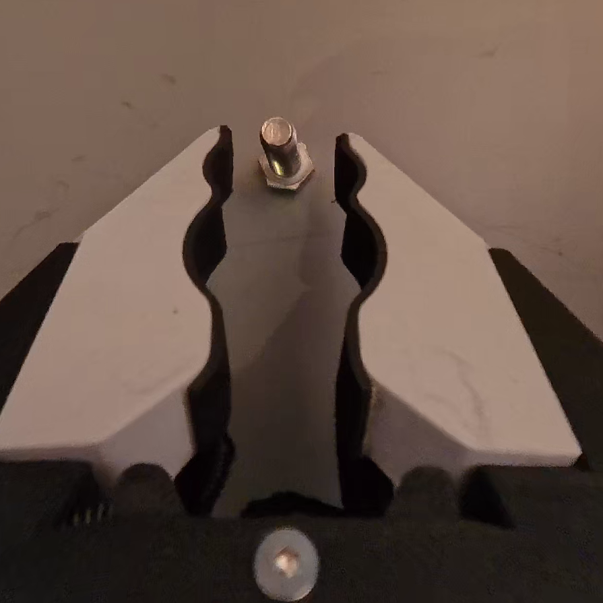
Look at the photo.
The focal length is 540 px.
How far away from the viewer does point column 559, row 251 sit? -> I'd say 16.7 cm.
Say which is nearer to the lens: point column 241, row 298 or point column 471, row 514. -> It's point column 471, row 514.
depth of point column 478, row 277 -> Depth: 9.0 cm.
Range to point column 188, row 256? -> About 9.1 cm from the camera.
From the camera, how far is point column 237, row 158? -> Point column 237, row 158 sits about 17.2 cm away.
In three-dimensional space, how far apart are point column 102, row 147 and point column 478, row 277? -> The distance is about 13.7 cm.
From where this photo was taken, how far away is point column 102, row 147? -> It's 17.4 cm away.
